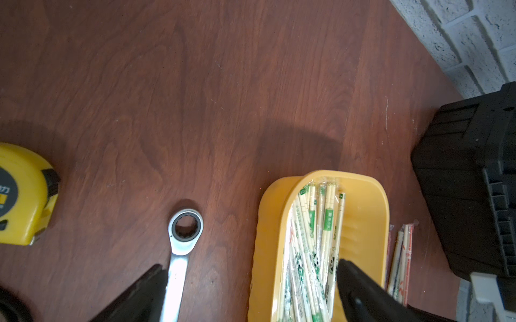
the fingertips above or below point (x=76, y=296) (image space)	Above.
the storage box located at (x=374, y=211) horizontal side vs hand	Right.
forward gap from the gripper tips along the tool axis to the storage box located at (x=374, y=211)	124 mm.
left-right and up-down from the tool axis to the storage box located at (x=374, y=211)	158 mm to the right; 73 mm down.
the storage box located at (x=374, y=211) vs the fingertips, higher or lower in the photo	Higher.
